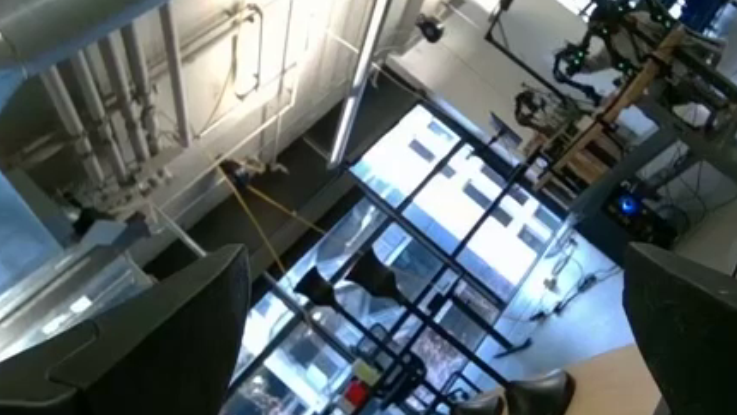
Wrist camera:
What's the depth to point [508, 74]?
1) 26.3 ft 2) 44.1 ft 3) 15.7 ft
3
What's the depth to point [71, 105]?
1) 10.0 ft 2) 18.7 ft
1
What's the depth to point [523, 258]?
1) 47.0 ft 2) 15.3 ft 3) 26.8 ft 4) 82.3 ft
2
